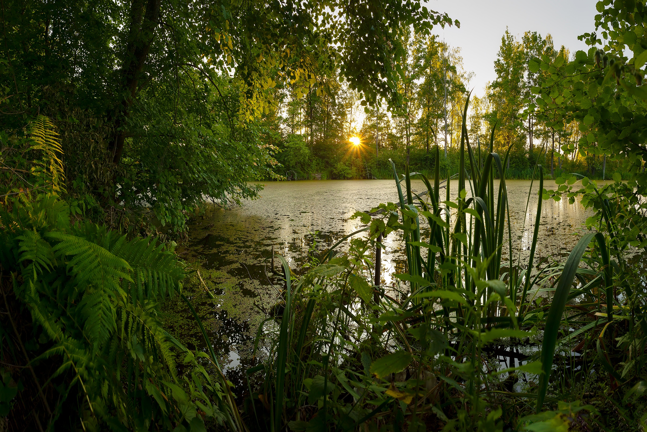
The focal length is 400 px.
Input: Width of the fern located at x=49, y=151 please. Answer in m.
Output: about 0.16 metres
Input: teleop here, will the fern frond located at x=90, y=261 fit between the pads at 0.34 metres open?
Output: yes
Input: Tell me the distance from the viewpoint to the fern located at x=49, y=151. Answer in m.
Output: about 1.91 metres
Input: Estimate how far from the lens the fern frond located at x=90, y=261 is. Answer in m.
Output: about 1.35 metres
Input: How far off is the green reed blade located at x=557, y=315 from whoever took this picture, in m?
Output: about 1.39 metres
